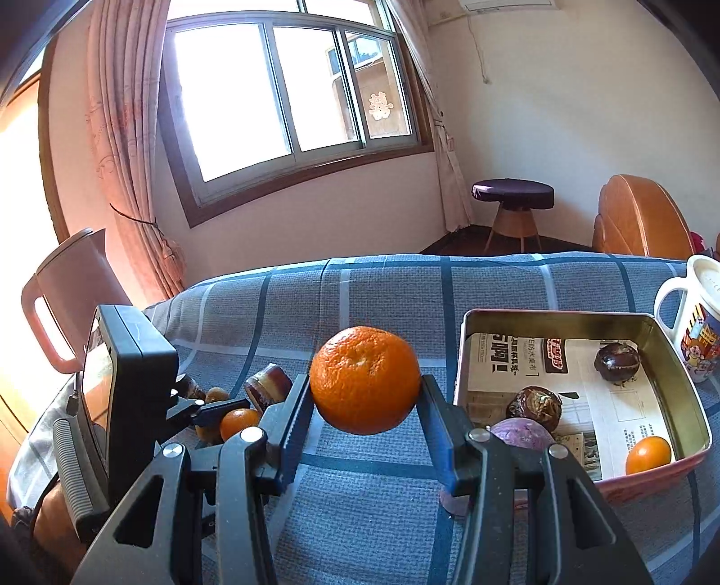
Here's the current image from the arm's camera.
Work out which of the clamped orange at <366, 379> and pixel <488, 166> is closer to the camera.
a: the clamped orange at <366, 379>
b: pixel <488, 166>
=> a
What is the distance between the camera and pixel <391, 433>?
a: 10.2 cm
b: 5.5 cm
c: 35.8 cm
d: 19.1 cm
=> d
Report the depth value at pixel <474, 213>.
a: 802.2 cm
b: 116.6 cm
c: 421.8 cm
d: 221.8 cm
=> d
Is the separation between pixel <302, 308> and the camera under 10 cm?
a: No
b: Yes
=> a
